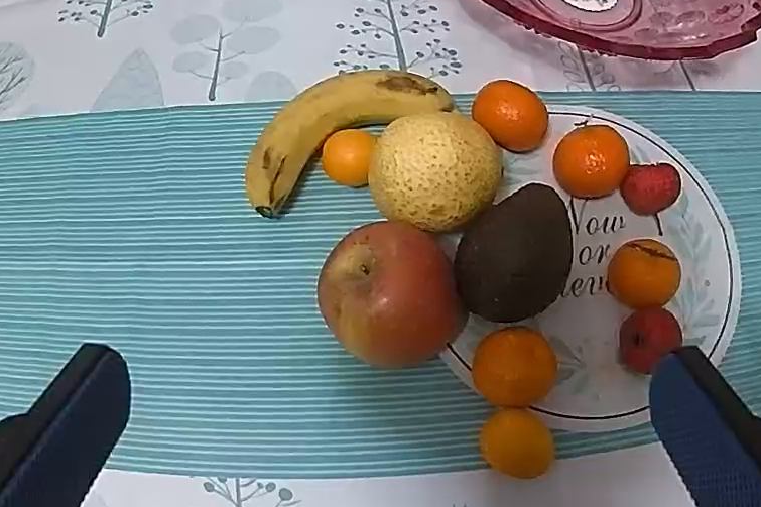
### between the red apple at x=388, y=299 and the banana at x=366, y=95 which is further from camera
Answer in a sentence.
When the red apple at x=388, y=299 and the banana at x=366, y=95 are compared by camera distance, the farther is the banana.

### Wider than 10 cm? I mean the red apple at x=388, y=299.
No.

